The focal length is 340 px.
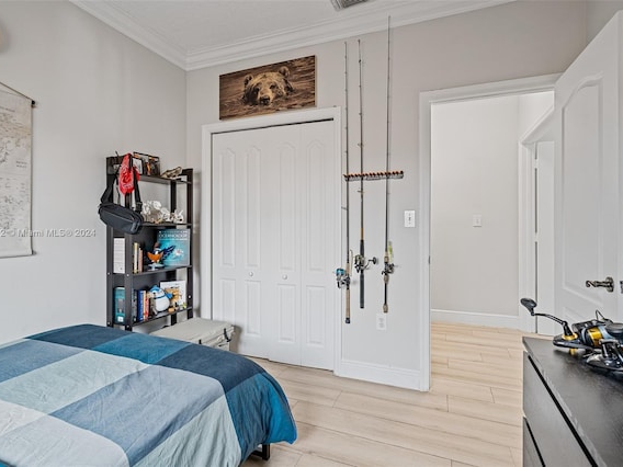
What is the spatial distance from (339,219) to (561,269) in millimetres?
1439

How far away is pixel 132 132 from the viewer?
263cm

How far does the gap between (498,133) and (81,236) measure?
4.23 meters

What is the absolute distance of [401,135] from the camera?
98.0 inches

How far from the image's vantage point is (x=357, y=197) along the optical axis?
2.61 m

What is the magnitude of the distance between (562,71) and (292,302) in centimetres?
246

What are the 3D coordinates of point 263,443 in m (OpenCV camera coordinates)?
(-0.20, 0.90, 1.43)

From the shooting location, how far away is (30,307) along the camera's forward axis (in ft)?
6.41

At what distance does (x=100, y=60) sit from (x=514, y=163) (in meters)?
4.12

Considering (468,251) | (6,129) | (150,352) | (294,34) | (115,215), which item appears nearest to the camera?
(150,352)

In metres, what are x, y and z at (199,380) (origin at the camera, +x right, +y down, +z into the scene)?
(-0.41, 0.54, 1.22)

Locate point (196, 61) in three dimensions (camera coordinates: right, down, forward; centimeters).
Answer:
(-106, -159, 309)

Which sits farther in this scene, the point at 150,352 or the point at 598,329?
the point at 150,352

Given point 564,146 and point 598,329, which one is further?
point 564,146

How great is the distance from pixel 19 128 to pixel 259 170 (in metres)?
1.61

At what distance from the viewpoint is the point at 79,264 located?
7.36 feet

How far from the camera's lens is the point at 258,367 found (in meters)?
1.48

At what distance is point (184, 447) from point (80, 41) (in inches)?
102

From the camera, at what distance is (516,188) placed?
12.6ft

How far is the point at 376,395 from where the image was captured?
7.68 ft

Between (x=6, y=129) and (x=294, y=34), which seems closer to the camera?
(x=6, y=129)

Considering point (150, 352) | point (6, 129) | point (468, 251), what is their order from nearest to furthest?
point (150, 352), point (6, 129), point (468, 251)

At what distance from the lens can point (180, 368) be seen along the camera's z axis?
132 cm
